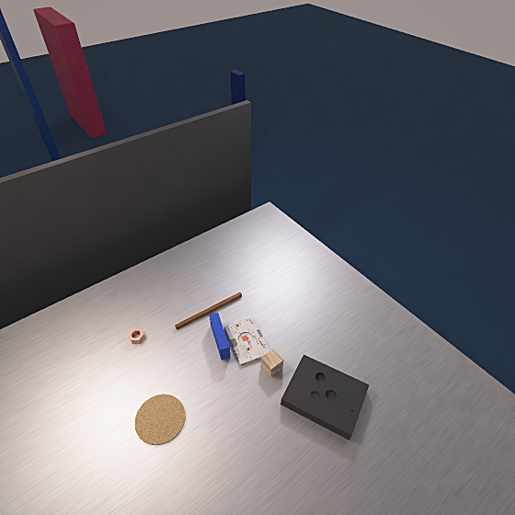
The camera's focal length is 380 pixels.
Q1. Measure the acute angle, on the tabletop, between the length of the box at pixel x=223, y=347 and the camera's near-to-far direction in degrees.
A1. 20 deg

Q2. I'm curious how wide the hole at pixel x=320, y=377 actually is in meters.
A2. 0.022m

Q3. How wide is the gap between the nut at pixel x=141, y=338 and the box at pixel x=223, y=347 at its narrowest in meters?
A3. 0.158m

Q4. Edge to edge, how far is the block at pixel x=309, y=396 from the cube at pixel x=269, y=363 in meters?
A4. 0.032m

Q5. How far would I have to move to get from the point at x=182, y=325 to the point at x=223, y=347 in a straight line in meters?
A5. 0.140m

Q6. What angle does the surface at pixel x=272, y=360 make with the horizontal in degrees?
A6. 1 deg

